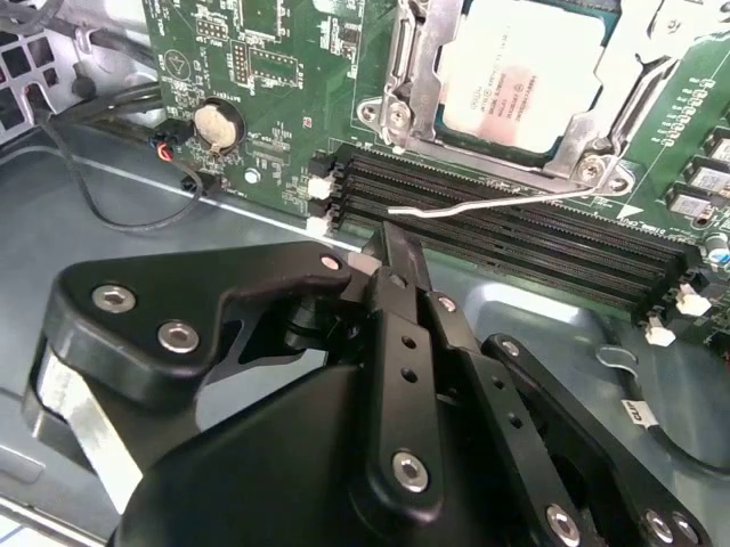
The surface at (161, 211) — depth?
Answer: I'd estimate 22.2 cm.
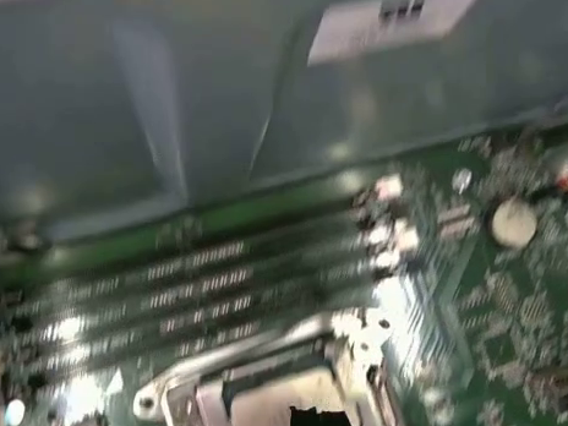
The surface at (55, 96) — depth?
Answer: I'd estimate 8.6 cm.
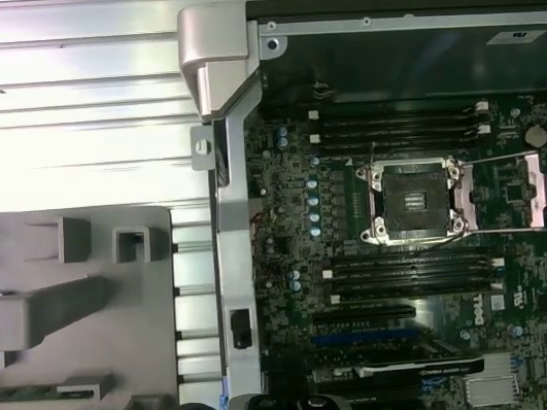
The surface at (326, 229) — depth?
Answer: I'd estimate 36.0 cm.
